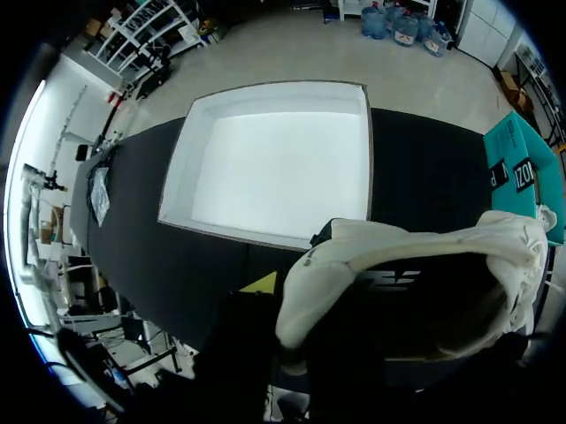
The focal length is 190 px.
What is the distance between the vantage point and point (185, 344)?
0.373 metres

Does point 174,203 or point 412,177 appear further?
point 174,203

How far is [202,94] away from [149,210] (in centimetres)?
177.1

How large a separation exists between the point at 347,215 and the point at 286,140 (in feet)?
0.655

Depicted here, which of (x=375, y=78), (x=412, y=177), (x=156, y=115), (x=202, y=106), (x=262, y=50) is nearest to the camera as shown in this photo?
(x=412, y=177)

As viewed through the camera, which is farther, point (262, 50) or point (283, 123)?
point (262, 50)

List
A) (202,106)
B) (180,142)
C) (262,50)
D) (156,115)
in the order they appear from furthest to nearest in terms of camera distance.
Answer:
(156,115) → (262,50) → (202,106) → (180,142)

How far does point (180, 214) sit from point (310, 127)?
35.2 cm

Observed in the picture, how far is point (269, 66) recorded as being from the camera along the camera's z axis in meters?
1.438

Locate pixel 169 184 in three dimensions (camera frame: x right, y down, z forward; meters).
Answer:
(-0.253, -0.051, 0.342)

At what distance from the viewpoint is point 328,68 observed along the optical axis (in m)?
1.273

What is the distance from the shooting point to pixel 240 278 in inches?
14.23

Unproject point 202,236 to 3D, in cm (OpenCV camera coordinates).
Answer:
(-19.5, 6.6, 39.8)

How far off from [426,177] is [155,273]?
73.6cm

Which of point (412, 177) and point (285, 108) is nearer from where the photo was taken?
point (412, 177)

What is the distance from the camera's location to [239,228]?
14.88 inches

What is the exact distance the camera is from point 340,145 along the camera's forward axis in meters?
0.352

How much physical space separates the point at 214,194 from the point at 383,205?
1.175 feet

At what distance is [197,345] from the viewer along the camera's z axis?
14.25 inches

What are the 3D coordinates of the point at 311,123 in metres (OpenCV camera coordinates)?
(0.054, -0.185, 0.375)

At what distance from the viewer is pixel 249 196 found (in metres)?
0.382

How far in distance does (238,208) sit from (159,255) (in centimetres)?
29.8

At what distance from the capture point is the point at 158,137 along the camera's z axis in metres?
0.510
